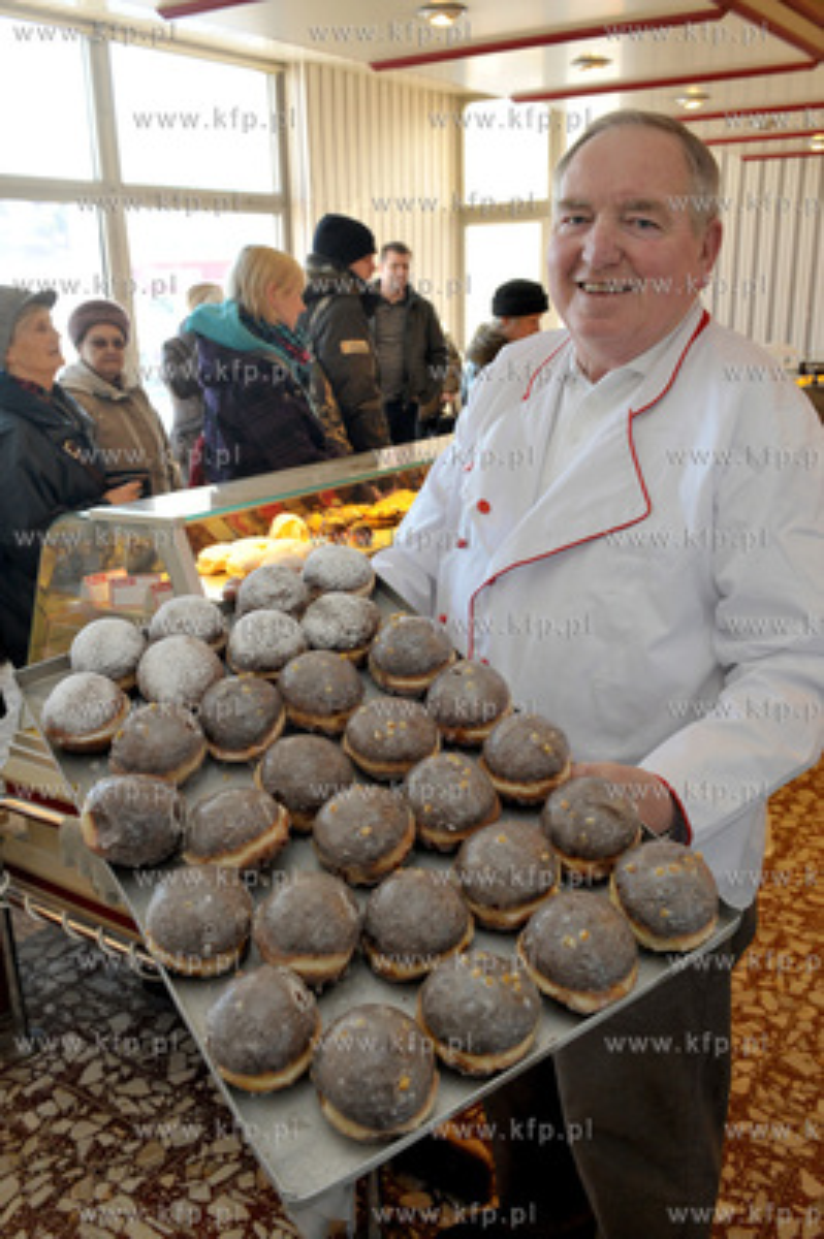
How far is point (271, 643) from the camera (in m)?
1.100
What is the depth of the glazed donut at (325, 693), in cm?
106.9
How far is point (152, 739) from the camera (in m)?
0.987
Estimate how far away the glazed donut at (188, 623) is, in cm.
116.1
